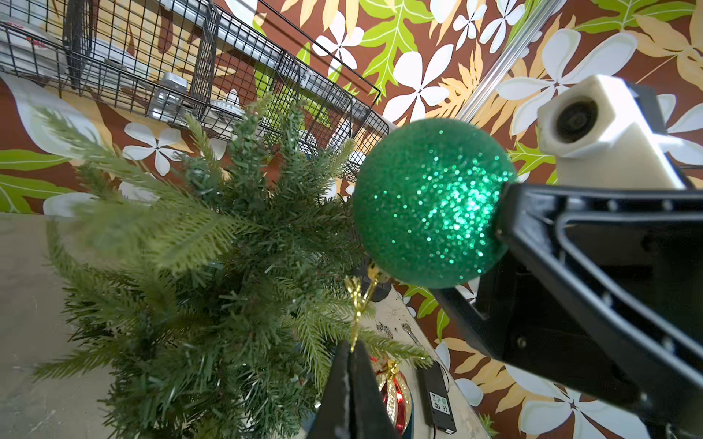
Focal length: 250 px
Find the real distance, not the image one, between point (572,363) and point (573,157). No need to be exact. 10cm
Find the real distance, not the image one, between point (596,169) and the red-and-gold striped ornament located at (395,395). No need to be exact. 20cm
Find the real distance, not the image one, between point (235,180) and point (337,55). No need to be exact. 43cm
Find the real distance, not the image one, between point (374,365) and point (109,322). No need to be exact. 20cm
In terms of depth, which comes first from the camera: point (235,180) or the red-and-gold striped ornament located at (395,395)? point (235,180)
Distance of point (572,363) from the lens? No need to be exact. 10cm
